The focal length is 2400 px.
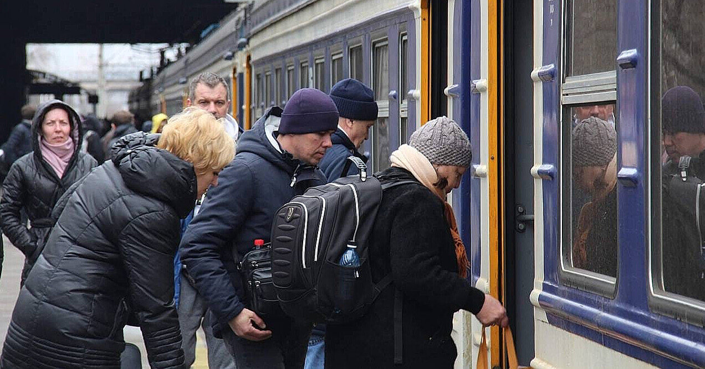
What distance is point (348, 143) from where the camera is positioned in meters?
10.2

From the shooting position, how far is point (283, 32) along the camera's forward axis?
64.5 ft

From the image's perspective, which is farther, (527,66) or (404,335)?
(527,66)

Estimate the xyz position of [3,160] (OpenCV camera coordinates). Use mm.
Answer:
(-2326, -160, 16000)

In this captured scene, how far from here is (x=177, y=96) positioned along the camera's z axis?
161ft

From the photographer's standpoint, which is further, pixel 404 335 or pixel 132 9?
pixel 132 9

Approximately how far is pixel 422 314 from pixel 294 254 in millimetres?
446

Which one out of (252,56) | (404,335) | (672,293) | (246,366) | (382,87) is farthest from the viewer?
(252,56)

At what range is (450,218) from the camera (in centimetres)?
763

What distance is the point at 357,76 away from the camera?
13922mm

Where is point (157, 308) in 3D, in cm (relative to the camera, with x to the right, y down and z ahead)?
(-58, 37, 718)

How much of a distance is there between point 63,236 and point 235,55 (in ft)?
68.0

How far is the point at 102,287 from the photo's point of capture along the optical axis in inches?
283

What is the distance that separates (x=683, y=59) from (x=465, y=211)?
4579 mm

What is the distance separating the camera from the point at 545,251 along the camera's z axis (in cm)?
757

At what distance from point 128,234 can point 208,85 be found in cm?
464

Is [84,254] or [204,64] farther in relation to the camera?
[204,64]

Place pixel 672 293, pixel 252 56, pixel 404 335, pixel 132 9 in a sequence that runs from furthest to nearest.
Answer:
pixel 132 9
pixel 252 56
pixel 404 335
pixel 672 293

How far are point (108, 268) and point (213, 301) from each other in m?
1.06

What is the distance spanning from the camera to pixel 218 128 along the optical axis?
298 inches

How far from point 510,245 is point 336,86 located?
4.57 feet

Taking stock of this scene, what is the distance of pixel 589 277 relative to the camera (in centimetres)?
692

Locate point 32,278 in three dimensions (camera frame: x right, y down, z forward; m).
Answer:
(-0.97, 0.29, 7.29)
